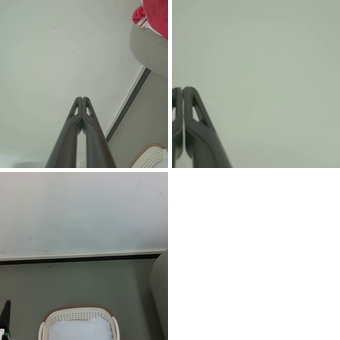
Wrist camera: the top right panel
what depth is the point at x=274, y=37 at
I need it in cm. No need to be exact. About 69cm.
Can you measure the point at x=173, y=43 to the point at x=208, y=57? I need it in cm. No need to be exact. Somewhere around 12cm.
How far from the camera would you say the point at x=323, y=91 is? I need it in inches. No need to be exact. 34in from the camera.
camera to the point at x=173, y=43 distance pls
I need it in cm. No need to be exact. The point at x=173, y=43 sits about 62cm away.
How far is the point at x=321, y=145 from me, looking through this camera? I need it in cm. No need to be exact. The camera is 102cm from the point at x=321, y=145.
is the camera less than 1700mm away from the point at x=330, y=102 yes
